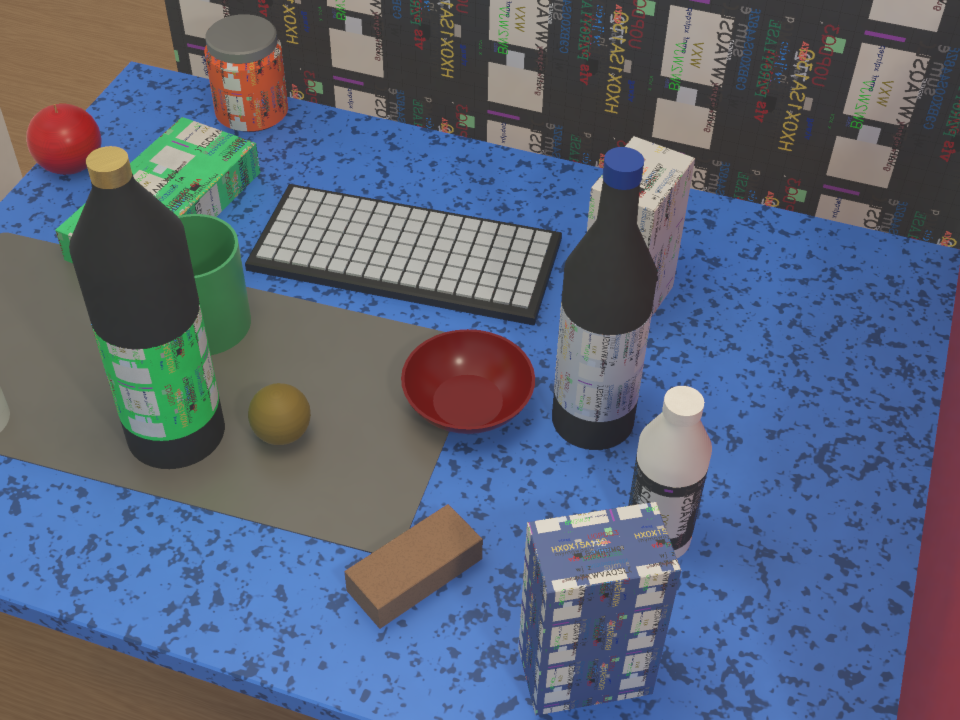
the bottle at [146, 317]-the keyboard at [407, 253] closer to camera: The bottle
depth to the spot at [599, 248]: 100.6 centimetres
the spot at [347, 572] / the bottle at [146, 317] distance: 25.6 centimetres
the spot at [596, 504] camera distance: 111.6 centimetres
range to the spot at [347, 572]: 103.0 centimetres
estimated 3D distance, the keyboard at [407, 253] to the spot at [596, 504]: 34.8 centimetres
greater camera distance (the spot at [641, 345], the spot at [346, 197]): The spot at [346, 197]
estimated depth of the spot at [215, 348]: 122.2 centimetres
